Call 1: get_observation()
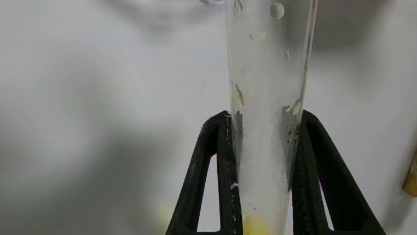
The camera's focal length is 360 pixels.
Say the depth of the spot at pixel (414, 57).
About 247 mm
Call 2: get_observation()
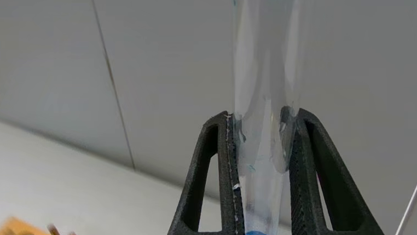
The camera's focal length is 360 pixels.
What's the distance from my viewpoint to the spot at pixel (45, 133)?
About 667 mm
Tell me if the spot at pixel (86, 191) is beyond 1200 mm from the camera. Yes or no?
No
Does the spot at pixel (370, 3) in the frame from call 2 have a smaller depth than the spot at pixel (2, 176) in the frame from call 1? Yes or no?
No
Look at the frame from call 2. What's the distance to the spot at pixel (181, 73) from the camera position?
About 423 mm
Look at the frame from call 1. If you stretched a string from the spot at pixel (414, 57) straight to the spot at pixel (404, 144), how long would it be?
About 78 mm
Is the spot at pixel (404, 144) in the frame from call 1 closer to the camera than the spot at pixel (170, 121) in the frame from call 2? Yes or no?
Yes
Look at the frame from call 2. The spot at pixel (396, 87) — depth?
About 301 mm
